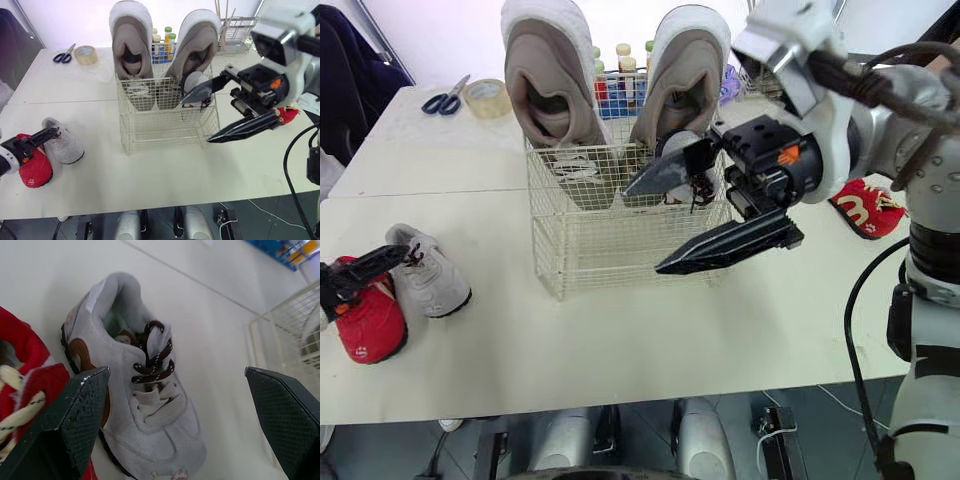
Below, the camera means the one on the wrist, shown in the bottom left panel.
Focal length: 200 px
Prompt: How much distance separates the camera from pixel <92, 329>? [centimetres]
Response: About 12.9 cm.

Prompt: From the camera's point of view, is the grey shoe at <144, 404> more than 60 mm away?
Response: Yes.

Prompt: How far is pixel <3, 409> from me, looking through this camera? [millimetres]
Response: About 81 mm.

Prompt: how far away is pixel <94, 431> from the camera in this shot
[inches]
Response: About 3.1 in.

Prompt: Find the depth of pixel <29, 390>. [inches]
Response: About 3.3 in.

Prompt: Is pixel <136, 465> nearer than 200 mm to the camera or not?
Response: Yes.

